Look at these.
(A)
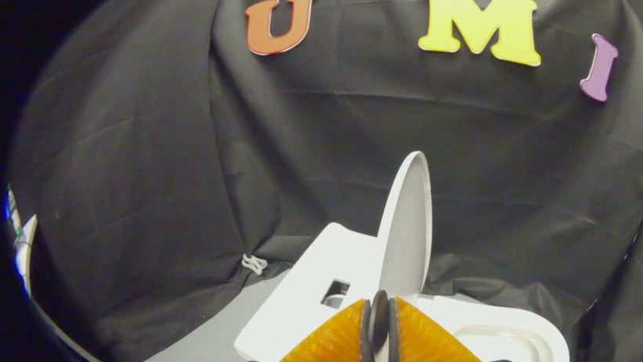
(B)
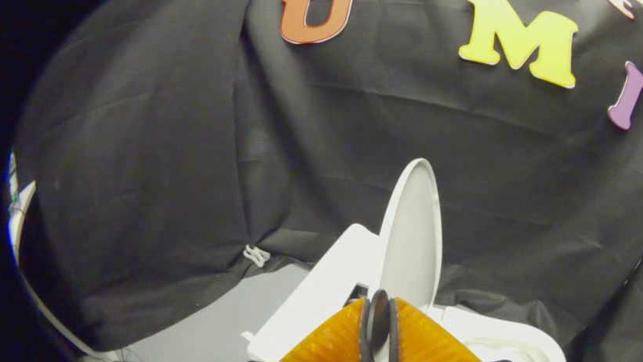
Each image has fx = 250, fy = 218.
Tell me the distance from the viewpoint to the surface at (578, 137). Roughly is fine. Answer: 0.48 m
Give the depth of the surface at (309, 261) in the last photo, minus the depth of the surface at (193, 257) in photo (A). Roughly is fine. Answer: 0.23 m
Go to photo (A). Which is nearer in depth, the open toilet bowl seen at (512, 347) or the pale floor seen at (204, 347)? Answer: the open toilet bowl
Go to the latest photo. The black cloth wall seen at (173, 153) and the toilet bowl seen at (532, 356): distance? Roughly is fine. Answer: 1.41 m
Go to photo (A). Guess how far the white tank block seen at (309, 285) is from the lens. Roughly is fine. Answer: 0.39 m
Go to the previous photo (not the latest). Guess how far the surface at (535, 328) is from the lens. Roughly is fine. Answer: 0.34 m
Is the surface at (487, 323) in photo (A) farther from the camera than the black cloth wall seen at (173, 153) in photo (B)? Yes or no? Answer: no
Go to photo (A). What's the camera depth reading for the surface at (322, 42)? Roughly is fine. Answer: 0.80 m
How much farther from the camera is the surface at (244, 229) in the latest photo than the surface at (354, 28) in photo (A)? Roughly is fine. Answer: 0.52 m
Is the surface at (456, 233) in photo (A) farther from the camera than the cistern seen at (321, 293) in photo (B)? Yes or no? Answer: yes
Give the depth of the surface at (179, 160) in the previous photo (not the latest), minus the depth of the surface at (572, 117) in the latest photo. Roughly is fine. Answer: 0.47 m
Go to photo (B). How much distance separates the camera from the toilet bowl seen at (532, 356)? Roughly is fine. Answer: 0.31 m
